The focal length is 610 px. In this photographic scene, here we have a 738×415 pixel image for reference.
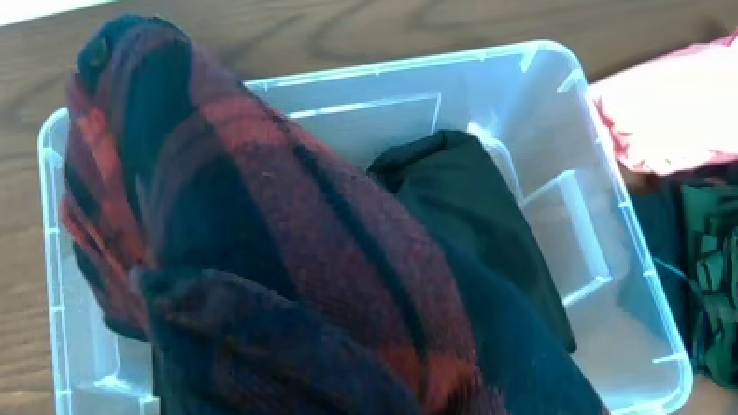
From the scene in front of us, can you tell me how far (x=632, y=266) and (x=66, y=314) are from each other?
1.216 ft

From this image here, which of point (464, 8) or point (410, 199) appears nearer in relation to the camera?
point (410, 199)

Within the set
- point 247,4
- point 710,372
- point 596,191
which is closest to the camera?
point 596,191

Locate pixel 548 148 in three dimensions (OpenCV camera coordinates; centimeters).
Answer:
(14.5, -4.7, 49.6)

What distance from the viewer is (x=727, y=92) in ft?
1.901

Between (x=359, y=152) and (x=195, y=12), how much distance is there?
9.15 inches

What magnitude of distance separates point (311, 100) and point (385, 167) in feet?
0.339

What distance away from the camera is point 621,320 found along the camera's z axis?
432 mm

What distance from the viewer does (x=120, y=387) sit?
1.327ft

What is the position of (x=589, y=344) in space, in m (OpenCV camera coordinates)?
(0.169, 0.106, 0.465)

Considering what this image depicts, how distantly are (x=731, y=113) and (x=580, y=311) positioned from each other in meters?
0.265

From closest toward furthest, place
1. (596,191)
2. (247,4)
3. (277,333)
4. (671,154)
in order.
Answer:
(277,333) → (596,191) → (671,154) → (247,4)

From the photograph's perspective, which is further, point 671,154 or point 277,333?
point 671,154

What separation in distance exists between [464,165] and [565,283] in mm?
124

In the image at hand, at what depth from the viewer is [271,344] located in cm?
8.2

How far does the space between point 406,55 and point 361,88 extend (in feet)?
0.585

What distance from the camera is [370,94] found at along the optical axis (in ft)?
1.501

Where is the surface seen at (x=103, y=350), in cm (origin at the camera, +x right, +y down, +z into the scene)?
(-17.6, 9.5, 39.4)

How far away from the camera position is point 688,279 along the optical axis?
50.5 centimetres

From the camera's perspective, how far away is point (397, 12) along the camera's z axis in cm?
62.7

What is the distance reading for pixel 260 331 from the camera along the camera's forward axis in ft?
0.271

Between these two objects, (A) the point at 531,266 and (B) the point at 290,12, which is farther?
(B) the point at 290,12

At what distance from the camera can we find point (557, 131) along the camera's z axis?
48.2 centimetres
